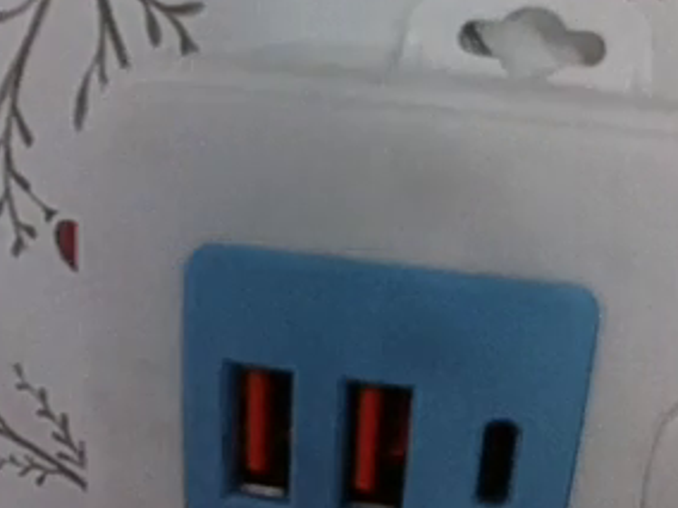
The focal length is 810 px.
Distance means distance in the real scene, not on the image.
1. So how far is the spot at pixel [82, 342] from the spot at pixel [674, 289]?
It comes to 5.0 centimeters.
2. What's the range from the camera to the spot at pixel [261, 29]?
Close to 9.1 centimeters.
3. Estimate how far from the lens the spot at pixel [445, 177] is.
Looks like 6.1 centimeters.
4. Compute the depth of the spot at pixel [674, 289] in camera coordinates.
5.9 centimeters or so.
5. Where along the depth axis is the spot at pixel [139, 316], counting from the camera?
Roughly 6.8 centimeters from the viewpoint.
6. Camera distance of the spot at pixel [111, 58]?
Estimated at 9.5 centimeters.
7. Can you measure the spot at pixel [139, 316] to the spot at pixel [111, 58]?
4.1 centimeters or so.
